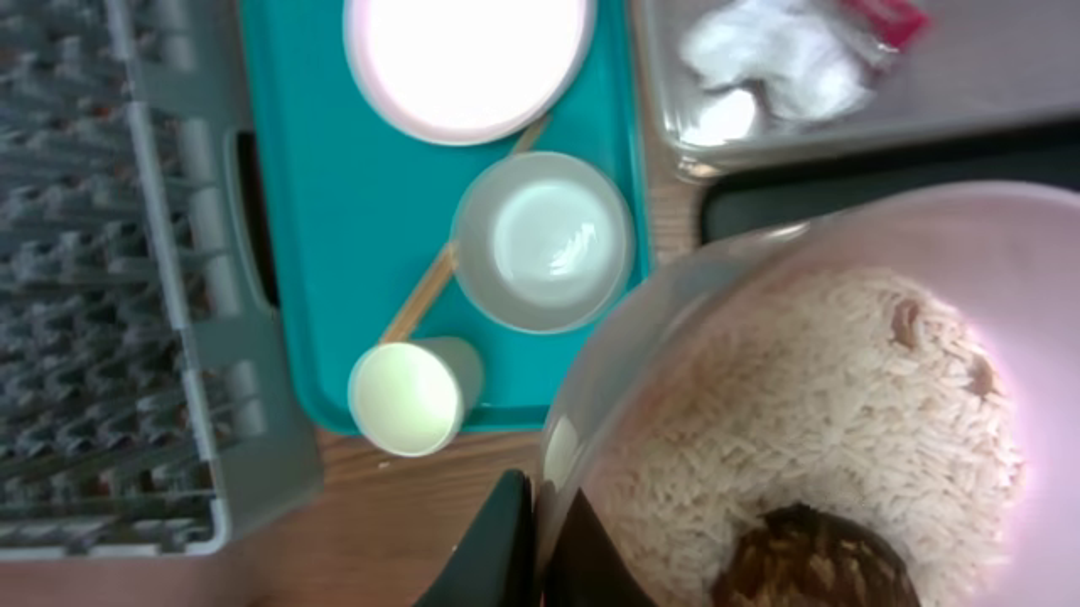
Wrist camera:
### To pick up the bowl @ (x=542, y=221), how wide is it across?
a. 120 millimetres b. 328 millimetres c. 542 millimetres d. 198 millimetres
a. 120 millimetres

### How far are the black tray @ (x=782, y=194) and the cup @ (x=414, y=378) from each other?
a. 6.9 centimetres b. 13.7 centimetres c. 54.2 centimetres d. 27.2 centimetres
d. 27.2 centimetres

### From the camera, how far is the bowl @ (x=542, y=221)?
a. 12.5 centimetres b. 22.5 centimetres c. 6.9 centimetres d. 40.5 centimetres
d. 40.5 centimetres

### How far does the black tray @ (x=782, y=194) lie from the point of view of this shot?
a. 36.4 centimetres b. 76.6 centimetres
a. 36.4 centimetres

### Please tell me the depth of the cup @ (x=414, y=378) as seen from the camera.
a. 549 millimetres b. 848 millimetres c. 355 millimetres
c. 355 millimetres

